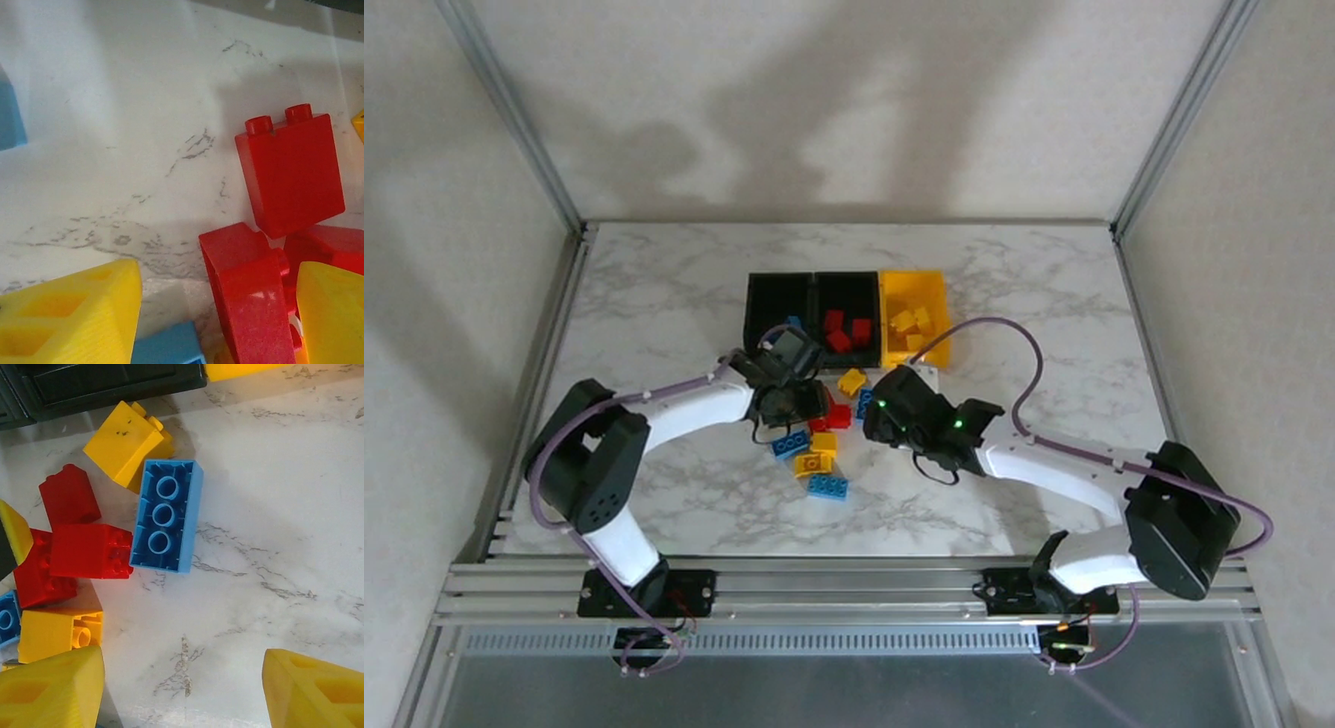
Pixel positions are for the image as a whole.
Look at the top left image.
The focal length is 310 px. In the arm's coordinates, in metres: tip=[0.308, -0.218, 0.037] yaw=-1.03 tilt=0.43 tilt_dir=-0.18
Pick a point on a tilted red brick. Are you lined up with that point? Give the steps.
Tilted red brick: pixel (249, 300)
Spot straight below the gripper: (219, 276)
Gap right in the image ≈ 0.008 m
Gap up in the image ≈ -0.007 m
Image right, in the arm's axes = (cos(yaw), sin(yaw)) = (cos(-1.03), sin(-1.03)) = (0.515, -0.857)
Image up, in the arm's axes = (-sin(yaw), cos(yaw)) = (0.857, 0.515)
Move = gap right · image right + gap up · image up = 0.008 · (0.515, -0.857) + (-0.007) · (0.857, 0.515) = (-0.002, -0.010) m
New position = tip + move = (0.308, -0.218) + (-0.002, -0.010) = (0.306, -0.228) m
Length of the move = √((-0.002)² + (-0.010)²) = 0.010 m
Lined up (within 0.02 m)? 0.010 < 0.02, so yes
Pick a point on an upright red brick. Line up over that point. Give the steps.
Upright red brick: pixel (289, 174)
Spot straight below the gripper: (219, 276)
Gap right in the image ≈ 0.028 m
Gap up in the image ≈ 0.029 m
Image right, in the arm's axes = (cos(yaw), sin(yaw)) = (cos(-1.03), sin(-1.03)) = (0.515, -0.857)
Image up, in the arm's axes = (-sin(yaw), cos(yaw)) = (0.857, 0.515)
Move = gap right · image right + gap up · image up = 0.028 · (0.515, -0.857) + 0.029 · (0.857, 0.515) = (0.039, -0.009) m
New position = tip + move = (0.308, -0.218) + (0.039, -0.009) = (0.347, -0.227) m
Length of the move = √(0.039² + (-0.009)²) = 0.040 m
Already lined up (within 0.02 m)? 0.040 ≥ 0.02, so no
